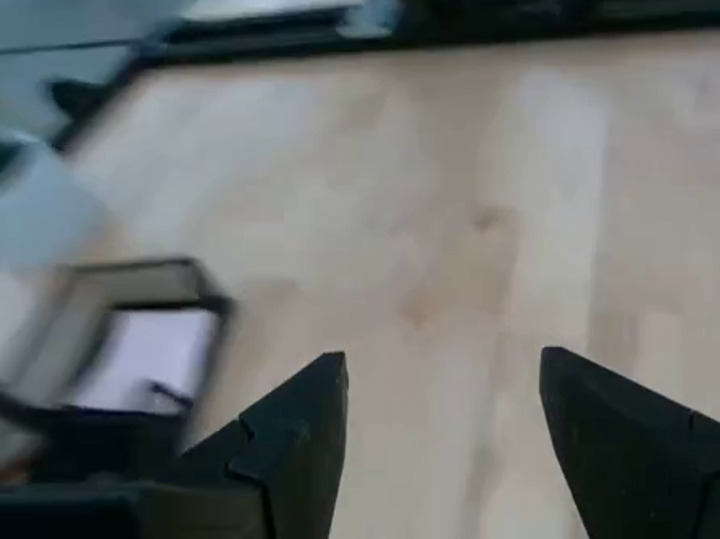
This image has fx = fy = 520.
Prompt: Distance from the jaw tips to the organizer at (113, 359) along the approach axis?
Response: Roughly 8.5 inches.

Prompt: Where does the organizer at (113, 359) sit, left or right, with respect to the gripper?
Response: The organizer at (113, 359)? left.

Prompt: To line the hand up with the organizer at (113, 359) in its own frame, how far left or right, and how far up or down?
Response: Move 7.9 inches left and 4.7 inches down.

